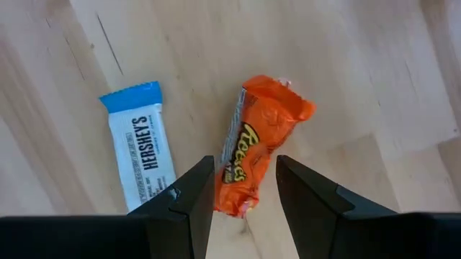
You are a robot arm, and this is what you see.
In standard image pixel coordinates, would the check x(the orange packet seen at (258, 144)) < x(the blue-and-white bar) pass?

no

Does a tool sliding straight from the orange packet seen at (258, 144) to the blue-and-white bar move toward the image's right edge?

no

